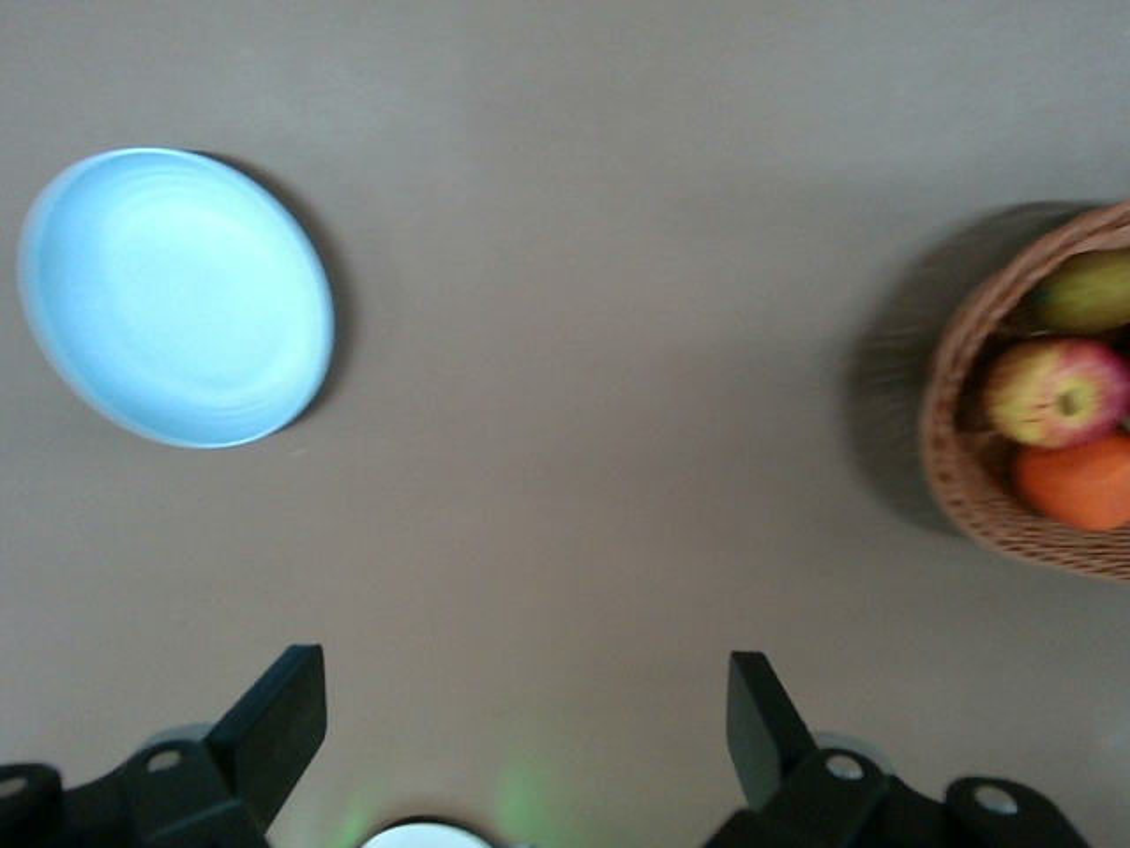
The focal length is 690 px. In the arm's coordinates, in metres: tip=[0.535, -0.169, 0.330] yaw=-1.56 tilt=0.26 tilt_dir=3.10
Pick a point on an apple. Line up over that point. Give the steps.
Apple: pixel (1053, 391)
Where the gripper would land: (561, 358)
Offset right in the image ≈ 0.294 m
Offset up in the image ≈ -0.004 m
Image right, in the arm's axes = (cos(yaw), sin(yaw)) = (cos(-1.56), sin(-1.56)) = (0.011, -1.000)
Image up, in the arm's axes = (-sin(yaw), cos(yaw)) = (1.000, 0.011)
Move = offset right * image right + offset up * image up = 0.294 * (0.011, -1.000) + (-0.004) * (1.000, 0.011) = (-0.001, -0.294) m
Goal = tip + move = (0.535, -0.169) + (-0.001, -0.294) = (0.534, -0.463) m
Distance to move = sqrt((-0.001)^2 + (-0.294)^2) = 0.294 m
Lined up to begin with (within 0.02 m)? 0.294 >= 0.02, so no
